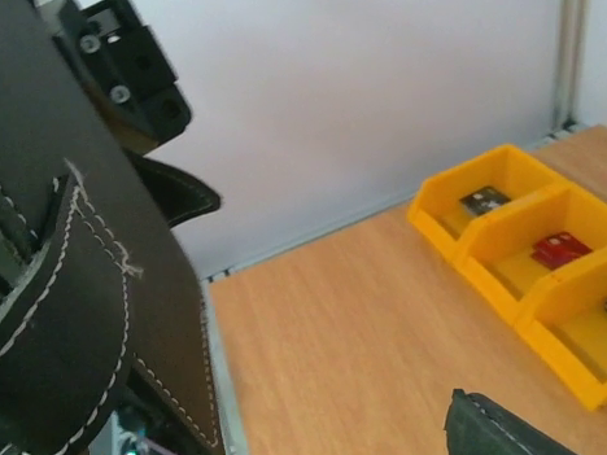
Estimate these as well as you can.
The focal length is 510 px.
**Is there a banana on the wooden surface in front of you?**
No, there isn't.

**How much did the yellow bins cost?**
I can't tell the price of the yellow bins from what I see.

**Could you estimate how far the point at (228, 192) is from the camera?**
about 32.3 inches

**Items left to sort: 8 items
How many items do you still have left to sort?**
8 items

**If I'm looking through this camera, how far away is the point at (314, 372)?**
about 25.8 inches

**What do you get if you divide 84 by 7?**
Dividing 84 by 7 gives 12.

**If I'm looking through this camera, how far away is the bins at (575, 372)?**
about 21.1 inches

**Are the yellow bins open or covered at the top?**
Open at the top

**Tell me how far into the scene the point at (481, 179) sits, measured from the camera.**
about 30.9 inches

